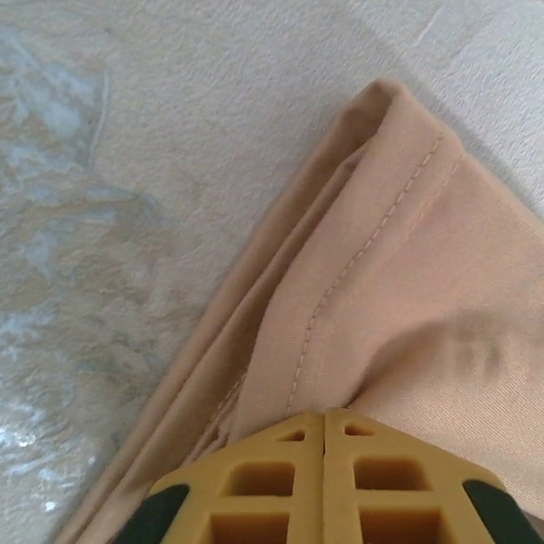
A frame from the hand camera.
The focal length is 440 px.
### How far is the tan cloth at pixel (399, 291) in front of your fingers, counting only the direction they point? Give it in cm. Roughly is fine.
approx. 2 cm

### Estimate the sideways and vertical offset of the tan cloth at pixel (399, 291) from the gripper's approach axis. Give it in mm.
right: 18 mm and up: 22 mm

